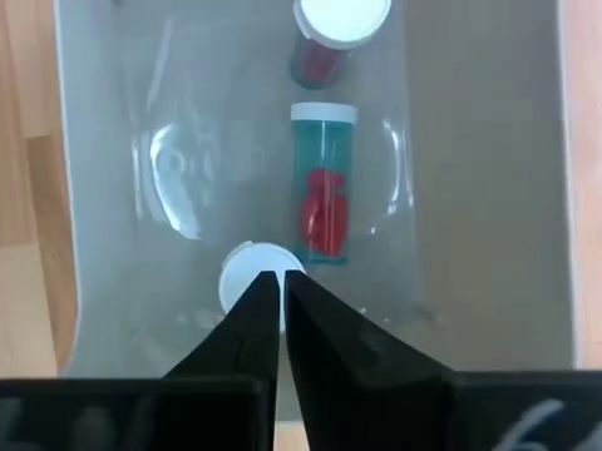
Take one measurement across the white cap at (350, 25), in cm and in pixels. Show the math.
Physical size ≈ 2.3 cm
Edge pixels: (299, 25), (380, 25)
Size in the image = 380 - 299 = 81 px
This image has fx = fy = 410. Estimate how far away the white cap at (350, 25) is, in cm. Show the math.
Distance from the camera = focal length · physical size / size in the image = 410 · 2.3 / 81 = 11.6 cm
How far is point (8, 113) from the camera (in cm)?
17.7
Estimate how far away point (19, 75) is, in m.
0.176
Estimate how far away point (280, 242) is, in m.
0.174
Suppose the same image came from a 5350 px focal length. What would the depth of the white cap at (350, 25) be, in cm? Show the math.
Distance from the camera = focal length · physical size / size in the image = 5350 · 2.3 / 81 = 151.9 cm
